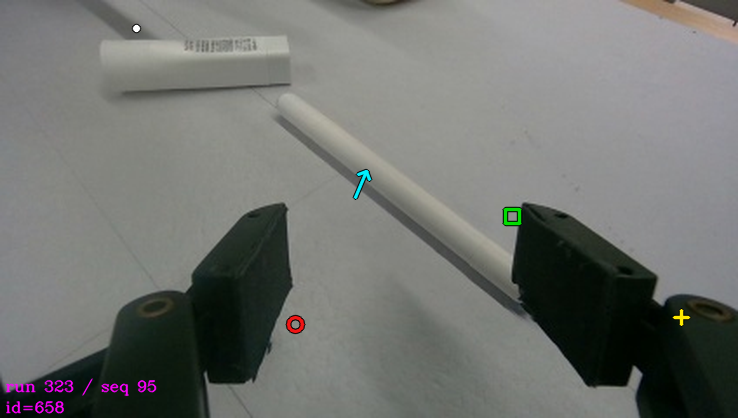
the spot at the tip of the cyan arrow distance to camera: 165 mm
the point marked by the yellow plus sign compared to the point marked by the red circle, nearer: the point marked by the yellow plus sign
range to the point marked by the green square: 166 mm
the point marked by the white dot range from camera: 232 mm
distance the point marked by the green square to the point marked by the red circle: 102 mm
